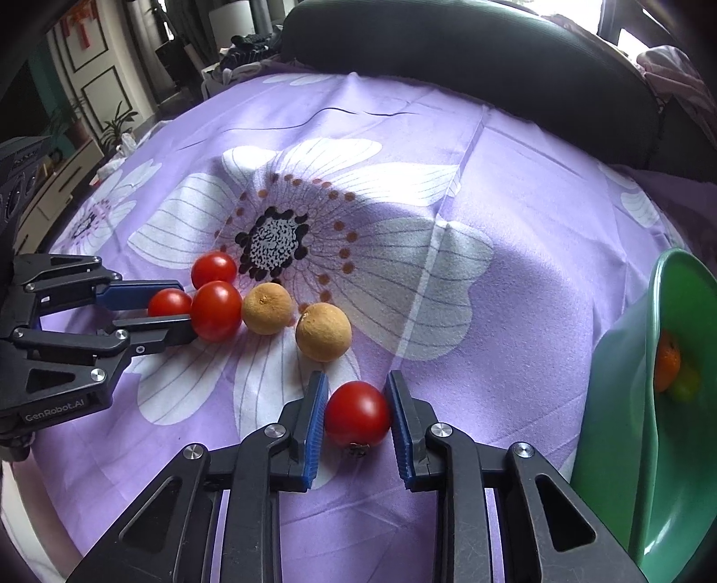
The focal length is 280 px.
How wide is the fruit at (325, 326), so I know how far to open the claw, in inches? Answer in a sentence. The fruit at (325, 326) is approximately 1.0 in in width.
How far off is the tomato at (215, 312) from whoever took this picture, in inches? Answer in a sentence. The distance from the camera to the tomato at (215, 312) is 4.8 in.
